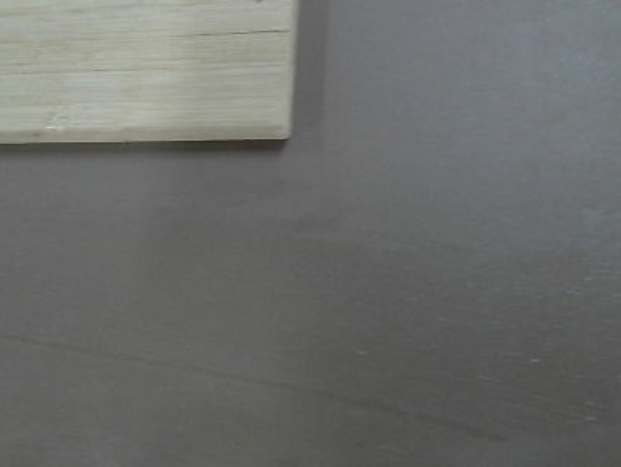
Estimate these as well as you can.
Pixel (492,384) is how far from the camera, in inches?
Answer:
Approximately 14.4 in
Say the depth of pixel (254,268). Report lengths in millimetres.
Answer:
Approximately 402 mm
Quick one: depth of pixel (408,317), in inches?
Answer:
Approximately 15.0 in
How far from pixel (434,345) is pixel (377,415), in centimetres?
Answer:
Approximately 4.6 cm
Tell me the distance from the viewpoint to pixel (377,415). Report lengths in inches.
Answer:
Approximately 14.6 in
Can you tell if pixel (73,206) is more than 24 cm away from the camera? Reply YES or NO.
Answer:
YES
